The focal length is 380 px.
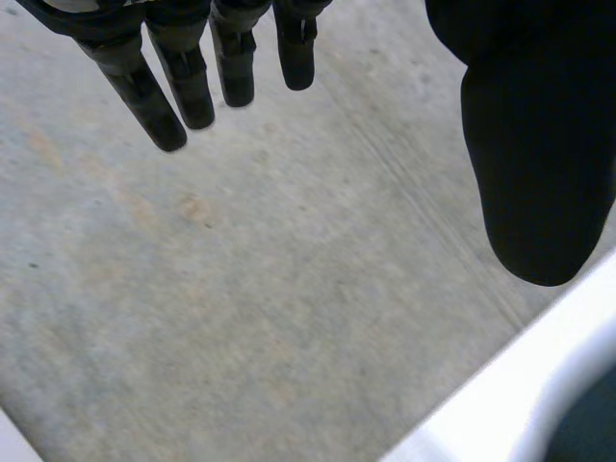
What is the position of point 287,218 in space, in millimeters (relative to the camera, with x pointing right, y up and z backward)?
(-28, 20, -490)

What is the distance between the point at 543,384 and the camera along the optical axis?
1.440 feet

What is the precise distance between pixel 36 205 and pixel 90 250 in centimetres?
8.8

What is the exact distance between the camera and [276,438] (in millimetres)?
475

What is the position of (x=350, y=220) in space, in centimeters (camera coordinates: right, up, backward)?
(5.5, 1.8, -49.8)

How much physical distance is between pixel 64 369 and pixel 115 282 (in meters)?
0.119

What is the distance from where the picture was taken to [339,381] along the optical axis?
19.16 inches

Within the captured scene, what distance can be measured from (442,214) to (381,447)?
31.8cm

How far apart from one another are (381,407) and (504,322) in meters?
0.203

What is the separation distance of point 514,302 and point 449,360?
0.395 feet

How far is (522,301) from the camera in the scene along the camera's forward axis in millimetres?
516

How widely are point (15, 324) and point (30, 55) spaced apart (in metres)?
0.337

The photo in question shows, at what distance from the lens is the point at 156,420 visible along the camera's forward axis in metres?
0.461

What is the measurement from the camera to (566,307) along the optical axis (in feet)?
1.616

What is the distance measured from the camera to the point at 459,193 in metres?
0.515

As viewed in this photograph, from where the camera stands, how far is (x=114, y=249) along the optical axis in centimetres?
46.8

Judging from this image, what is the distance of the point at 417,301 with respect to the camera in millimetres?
502

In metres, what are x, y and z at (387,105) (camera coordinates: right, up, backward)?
(0.107, 0.175, -0.512)
